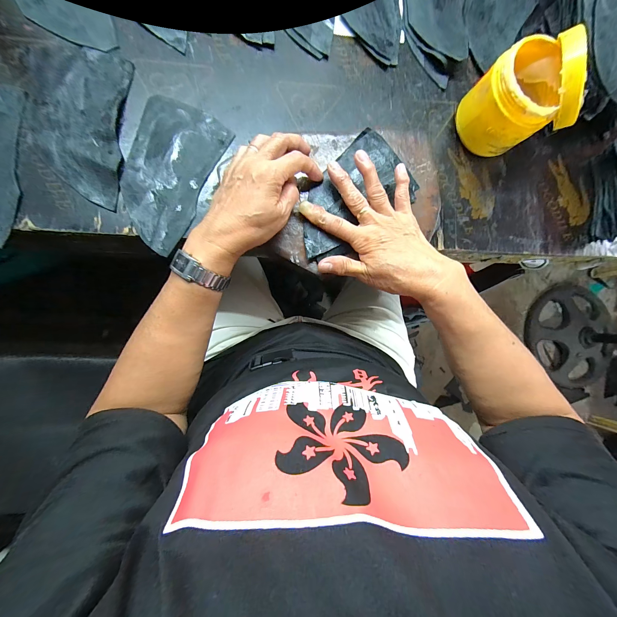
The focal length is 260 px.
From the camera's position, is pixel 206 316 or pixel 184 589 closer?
pixel 184 589

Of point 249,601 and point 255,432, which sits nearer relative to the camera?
point 249,601

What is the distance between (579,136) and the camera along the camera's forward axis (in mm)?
393

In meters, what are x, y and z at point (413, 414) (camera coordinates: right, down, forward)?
(0.087, 0.088, 0.217)

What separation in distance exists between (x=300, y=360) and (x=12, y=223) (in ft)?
1.09

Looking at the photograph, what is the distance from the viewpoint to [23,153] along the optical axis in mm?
271

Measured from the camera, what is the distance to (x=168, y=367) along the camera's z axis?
0.25 metres

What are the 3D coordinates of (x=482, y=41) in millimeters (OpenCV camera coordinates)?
(244, -376, 368)

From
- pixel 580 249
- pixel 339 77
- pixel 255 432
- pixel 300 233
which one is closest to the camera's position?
pixel 255 432

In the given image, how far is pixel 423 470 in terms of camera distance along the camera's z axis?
0.17m

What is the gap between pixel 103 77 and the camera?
288 millimetres

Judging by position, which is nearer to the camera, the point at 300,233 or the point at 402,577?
the point at 402,577

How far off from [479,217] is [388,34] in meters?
0.27

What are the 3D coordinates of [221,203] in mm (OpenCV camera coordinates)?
(-88, -106, 265)

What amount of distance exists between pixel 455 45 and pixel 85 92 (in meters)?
0.46

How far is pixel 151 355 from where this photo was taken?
249 millimetres

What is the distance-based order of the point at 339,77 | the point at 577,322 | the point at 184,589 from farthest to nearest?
1. the point at 577,322
2. the point at 339,77
3. the point at 184,589

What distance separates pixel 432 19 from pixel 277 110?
0.831ft

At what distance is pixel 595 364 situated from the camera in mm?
1236

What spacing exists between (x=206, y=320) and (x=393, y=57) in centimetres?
41.6

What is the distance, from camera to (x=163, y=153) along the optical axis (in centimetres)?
30.0

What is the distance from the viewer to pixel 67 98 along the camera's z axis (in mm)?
280

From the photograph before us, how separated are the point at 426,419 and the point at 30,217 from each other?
433 millimetres
